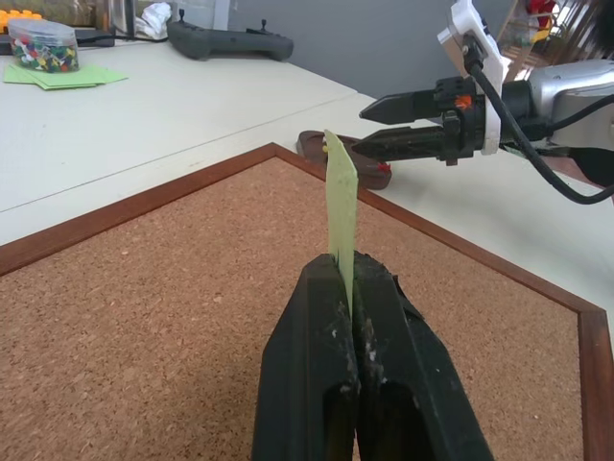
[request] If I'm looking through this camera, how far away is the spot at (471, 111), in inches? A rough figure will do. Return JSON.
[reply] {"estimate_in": 11}
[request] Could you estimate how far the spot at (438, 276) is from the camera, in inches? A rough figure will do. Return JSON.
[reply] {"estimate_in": 10}
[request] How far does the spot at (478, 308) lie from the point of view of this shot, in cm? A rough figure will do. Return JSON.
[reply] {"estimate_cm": 23}
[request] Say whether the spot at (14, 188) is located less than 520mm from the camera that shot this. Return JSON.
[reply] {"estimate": true}
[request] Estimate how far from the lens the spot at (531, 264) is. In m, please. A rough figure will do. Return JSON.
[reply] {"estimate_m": 0.32}
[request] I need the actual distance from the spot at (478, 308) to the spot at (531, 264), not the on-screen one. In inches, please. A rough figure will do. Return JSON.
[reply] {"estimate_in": 5}
